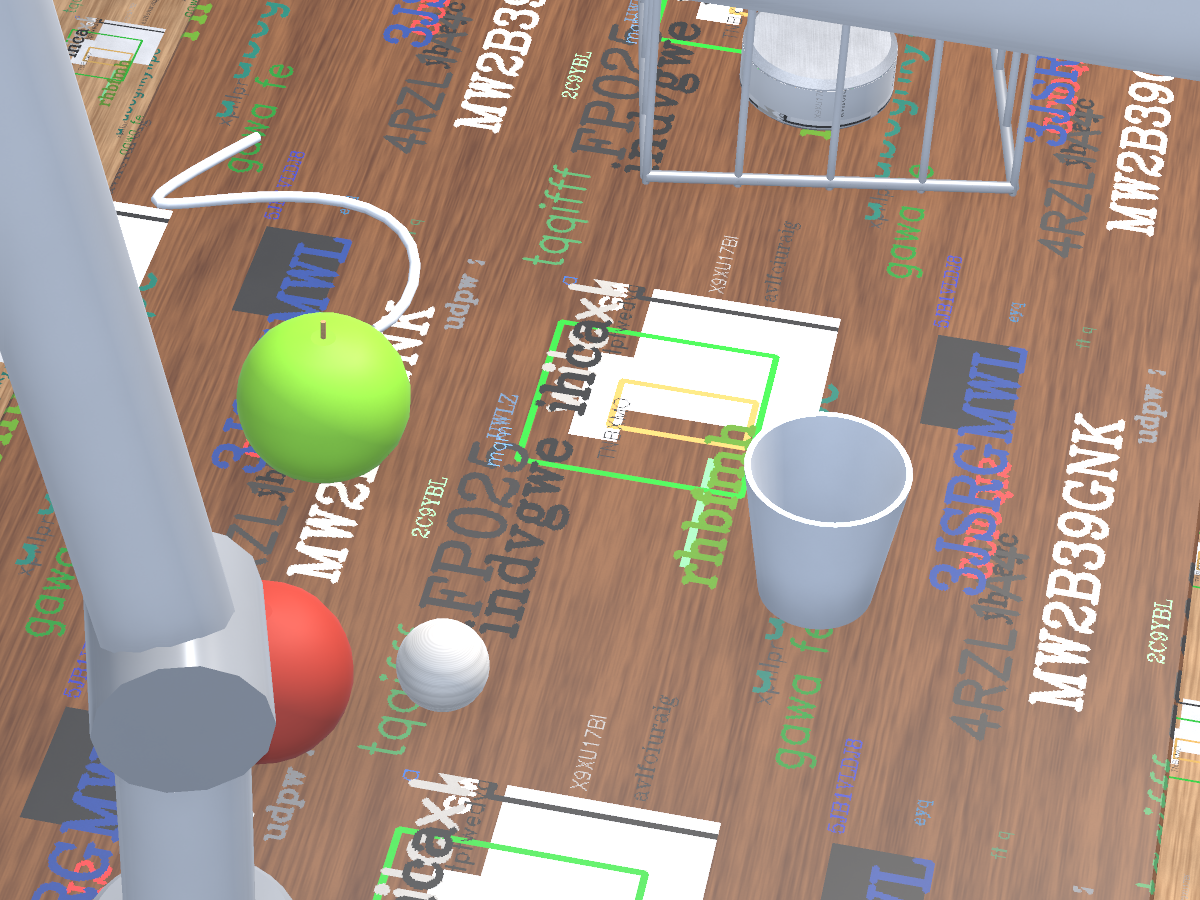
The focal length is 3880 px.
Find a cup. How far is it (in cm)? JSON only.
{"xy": [823, 514], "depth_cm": 185.7}
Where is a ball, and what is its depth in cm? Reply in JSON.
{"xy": [442, 665], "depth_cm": 175.4}
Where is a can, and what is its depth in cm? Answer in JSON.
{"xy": [811, 70], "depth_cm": 209.4}
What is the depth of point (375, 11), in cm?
217.6
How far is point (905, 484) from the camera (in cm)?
179.3
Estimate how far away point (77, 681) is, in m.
1.787
